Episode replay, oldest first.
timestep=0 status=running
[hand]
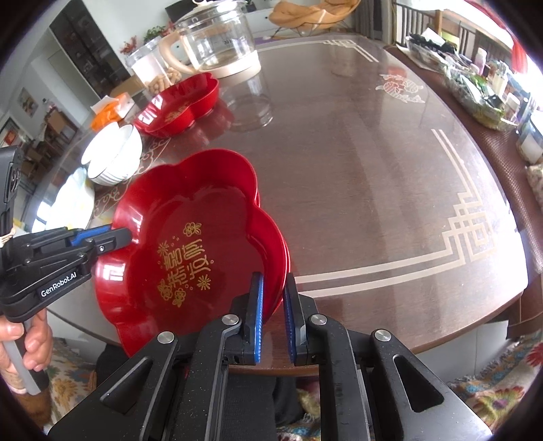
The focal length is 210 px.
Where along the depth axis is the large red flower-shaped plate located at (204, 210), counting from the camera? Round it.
~18 cm

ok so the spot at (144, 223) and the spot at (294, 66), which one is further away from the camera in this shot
the spot at (294, 66)

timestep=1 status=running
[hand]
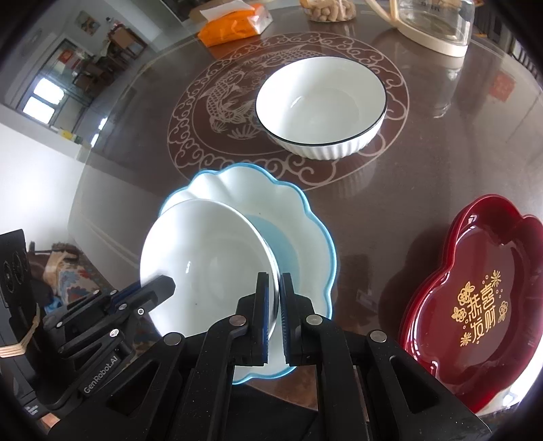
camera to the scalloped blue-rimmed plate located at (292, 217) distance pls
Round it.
~16 cm

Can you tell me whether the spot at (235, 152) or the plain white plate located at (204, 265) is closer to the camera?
the plain white plate located at (204, 265)

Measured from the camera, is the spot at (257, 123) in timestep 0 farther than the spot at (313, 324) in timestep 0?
yes

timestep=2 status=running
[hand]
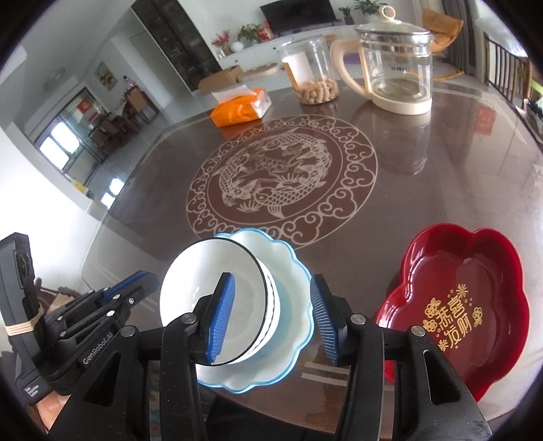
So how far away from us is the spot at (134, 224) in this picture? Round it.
~46 cm

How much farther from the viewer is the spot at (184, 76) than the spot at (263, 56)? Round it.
~54 cm

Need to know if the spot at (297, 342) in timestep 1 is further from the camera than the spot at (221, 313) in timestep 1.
no

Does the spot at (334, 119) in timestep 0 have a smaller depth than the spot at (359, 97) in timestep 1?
no

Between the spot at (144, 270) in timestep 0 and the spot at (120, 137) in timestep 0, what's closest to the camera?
the spot at (144, 270) in timestep 0

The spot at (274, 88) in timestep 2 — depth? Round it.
~182 cm

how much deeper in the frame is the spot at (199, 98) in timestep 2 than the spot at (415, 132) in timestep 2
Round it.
~249 cm

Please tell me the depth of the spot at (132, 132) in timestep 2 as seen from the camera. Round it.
~345 cm

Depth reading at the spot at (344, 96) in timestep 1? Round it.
~16 cm

